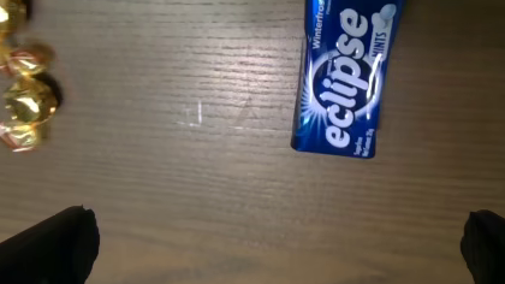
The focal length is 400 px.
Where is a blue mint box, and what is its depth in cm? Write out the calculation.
Pixel: (354, 7)
Edges: (302, 62), (386, 72)
Span in the image = √((386 − 302)² + (72 − 62)²) = 85 px
True span ≈ 3.4 cm
Depth = focal length × true span / span in the image = 400 × 3.4 / 85 = 16.0 cm
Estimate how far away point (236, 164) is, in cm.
20.9
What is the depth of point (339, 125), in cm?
17.2
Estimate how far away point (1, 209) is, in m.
0.233
